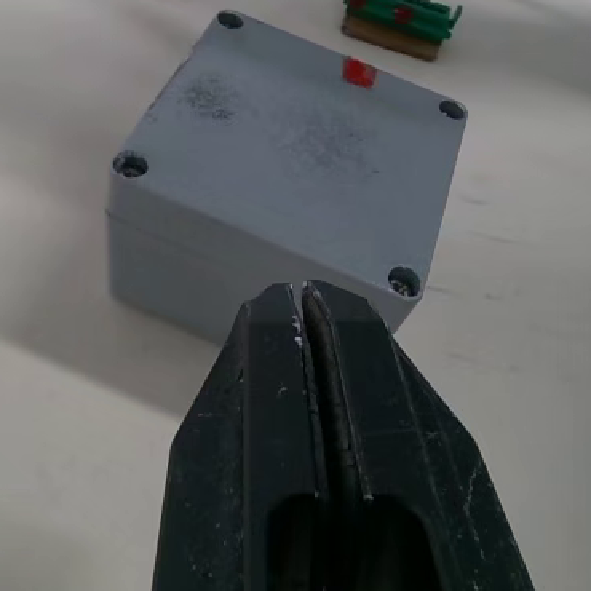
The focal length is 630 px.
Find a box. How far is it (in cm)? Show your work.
Pixel: (206, 278)
Endpoints: (130, 137), (432, 260)
Size in pixels = sqrt((432 - 130)^2 + (260 - 137)^2) = 326 px
Real size ≈ 7.1 cm
Distance = focal length * real size / size in pixels = 630 * 7.1 / 326 = 13.7 cm
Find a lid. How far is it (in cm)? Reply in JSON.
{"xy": [296, 146], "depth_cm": 14.7}
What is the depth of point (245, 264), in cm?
14.1
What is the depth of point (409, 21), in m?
0.257
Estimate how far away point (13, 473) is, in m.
0.141
